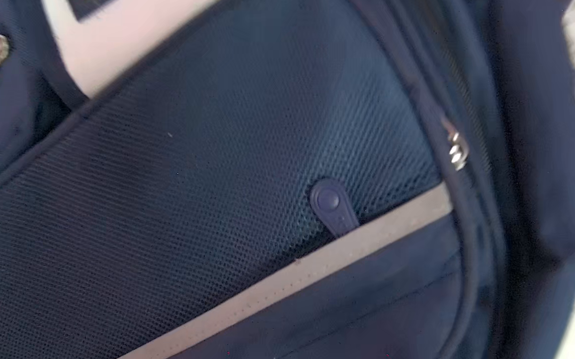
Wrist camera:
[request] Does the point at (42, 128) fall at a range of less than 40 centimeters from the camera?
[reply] Yes.
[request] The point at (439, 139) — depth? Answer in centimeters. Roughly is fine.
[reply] 12 centimeters.
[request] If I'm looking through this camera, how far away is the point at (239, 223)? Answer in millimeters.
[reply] 129 millimeters.
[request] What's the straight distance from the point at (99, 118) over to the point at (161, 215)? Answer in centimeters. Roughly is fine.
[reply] 5 centimeters.
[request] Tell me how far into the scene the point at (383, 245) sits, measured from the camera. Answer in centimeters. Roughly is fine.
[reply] 12 centimeters.
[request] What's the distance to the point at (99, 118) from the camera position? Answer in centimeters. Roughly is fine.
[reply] 14 centimeters.
